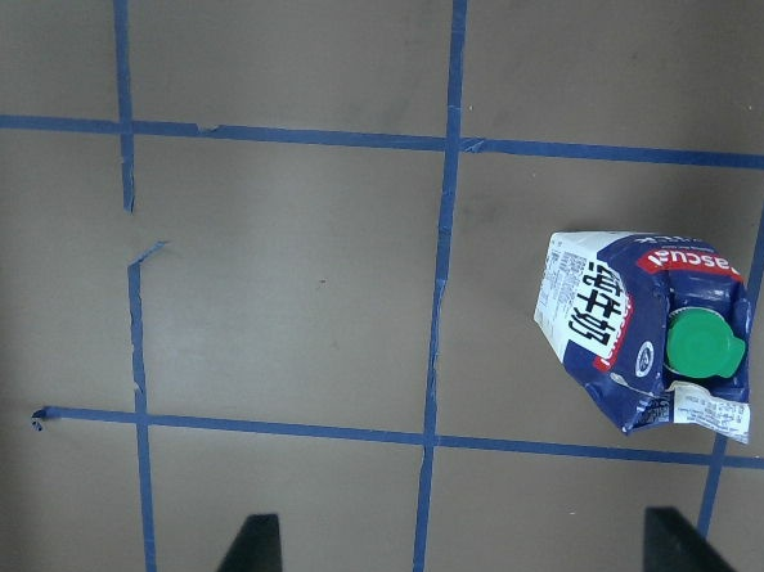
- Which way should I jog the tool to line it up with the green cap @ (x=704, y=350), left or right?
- Going by the photo, right.
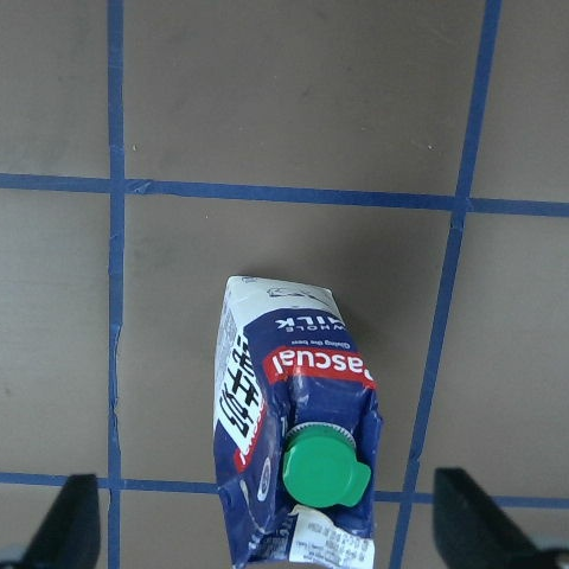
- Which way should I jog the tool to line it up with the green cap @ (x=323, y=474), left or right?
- Going by the photo, right.
